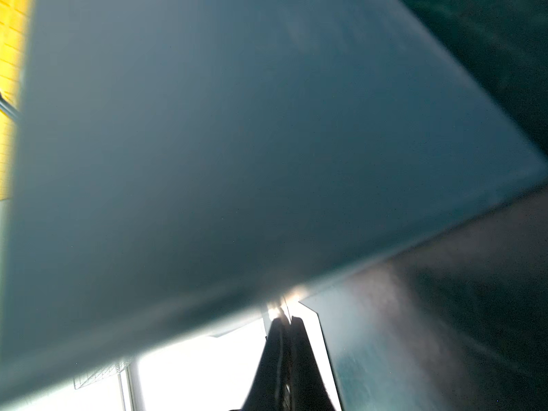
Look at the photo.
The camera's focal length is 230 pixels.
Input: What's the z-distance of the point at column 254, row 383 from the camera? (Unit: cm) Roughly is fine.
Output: 6 centimeters from the camera.
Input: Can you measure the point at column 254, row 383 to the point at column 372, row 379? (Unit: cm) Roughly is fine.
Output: About 7 centimeters apart.
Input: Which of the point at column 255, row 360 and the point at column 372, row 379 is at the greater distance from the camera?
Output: The point at column 255, row 360 is the farther one.
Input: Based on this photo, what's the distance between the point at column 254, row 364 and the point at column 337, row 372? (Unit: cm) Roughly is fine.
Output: Close to 66 centimeters.
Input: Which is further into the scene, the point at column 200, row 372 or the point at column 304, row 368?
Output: Looks like the point at column 200, row 372.
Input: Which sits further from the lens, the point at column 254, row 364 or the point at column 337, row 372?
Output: The more distant is the point at column 254, row 364.
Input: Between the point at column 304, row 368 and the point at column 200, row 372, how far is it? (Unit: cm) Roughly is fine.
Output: About 77 centimeters apart.
